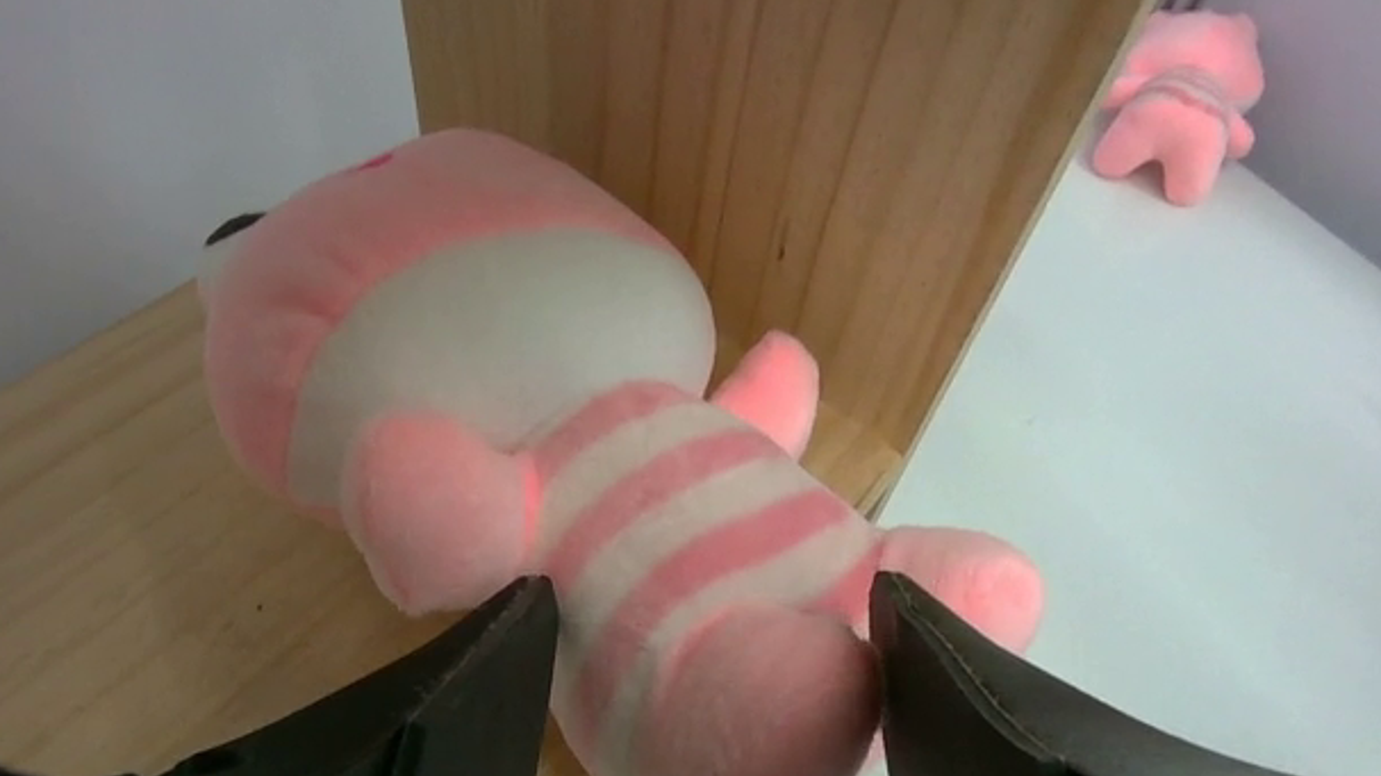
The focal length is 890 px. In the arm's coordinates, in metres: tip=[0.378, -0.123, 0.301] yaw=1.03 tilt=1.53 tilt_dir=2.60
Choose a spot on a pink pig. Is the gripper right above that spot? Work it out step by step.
Pink pig: at (458, 349)
Spot straight below the gripper: (706, 589)
Gap right in the image: about -0.046 m
Gap up in the image: about 0.040 m
Image right, in the arm's axes = (cos(yaw), sin(yaw)) = (cos(1.03), sin(1.03)) = (0.515, 0.857)
Image up, in the arm's axes = (-sin(yaw), cos(yaw)) = (-0.857, 0.515)
Move = gap right * image right + gap up * image up = -0.046 * (0.515, 0.857) + 0.040 * (-0.857, 0.515) = (-0.058, -0.019) m
Goal = tip + move = (0.378, -0.123) + (-0.058, -0.019) = (0.320, -0.142) m
Distance to move = sqrt((-0.058)^2 + (-0.019)^2) = 0.061 m
Lined up (within 0.02 m)? 0.061 >= 0.02, so no
